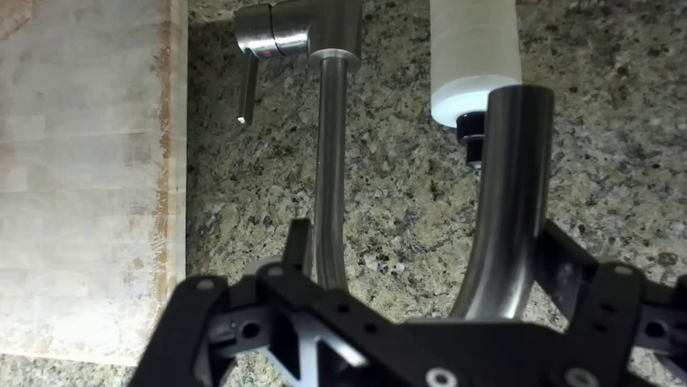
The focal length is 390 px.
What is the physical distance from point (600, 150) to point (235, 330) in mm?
332

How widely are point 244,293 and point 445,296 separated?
0.252m

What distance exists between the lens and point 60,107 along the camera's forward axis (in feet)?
1.279

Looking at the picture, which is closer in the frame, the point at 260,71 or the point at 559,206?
the point at 559,206

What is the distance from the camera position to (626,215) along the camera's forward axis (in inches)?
12.21

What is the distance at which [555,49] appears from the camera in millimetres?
354

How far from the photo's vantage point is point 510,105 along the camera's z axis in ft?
0.489

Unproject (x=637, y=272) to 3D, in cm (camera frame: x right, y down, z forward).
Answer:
(8.6, 2.3, 11.6)

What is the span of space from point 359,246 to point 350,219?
27 mm

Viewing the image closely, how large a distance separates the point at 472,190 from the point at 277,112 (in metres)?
0.211

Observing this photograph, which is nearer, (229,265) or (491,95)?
(491,95)

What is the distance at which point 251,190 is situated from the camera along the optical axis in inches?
15.80

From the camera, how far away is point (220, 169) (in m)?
0.417

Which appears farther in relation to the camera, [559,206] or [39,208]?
[39,208]

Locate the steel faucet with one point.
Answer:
(512,188)

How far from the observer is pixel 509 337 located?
91mm

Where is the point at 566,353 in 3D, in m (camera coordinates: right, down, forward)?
(0.043, 0.031, 0.076)

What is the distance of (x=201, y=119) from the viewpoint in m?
0.436
